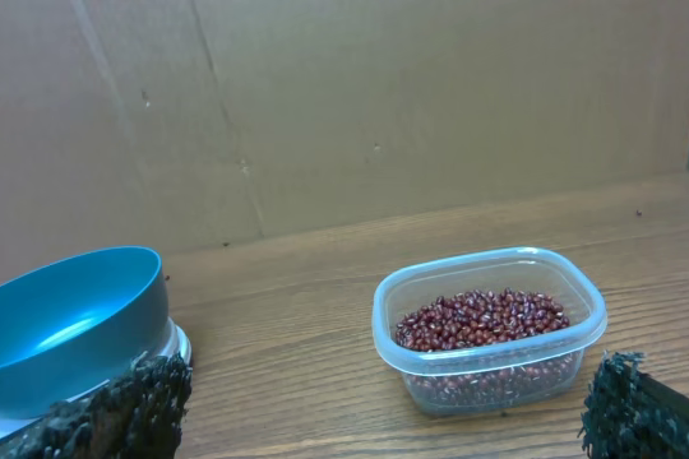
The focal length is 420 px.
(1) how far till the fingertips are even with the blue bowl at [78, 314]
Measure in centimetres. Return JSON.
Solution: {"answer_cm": 25.2}
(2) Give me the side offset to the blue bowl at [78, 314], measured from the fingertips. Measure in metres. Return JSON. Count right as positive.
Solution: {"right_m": -0.306}
